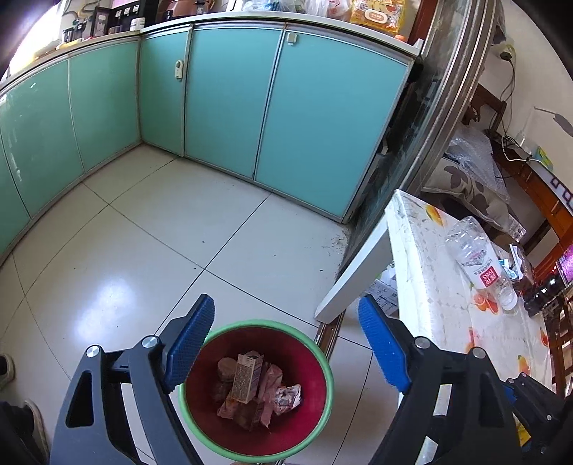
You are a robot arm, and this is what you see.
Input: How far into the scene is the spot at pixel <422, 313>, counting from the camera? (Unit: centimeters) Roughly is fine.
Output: 18 cm.
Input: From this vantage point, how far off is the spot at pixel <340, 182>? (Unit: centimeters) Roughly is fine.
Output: 79 cm.
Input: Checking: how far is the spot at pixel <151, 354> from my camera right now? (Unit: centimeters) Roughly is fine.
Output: 6 cm.
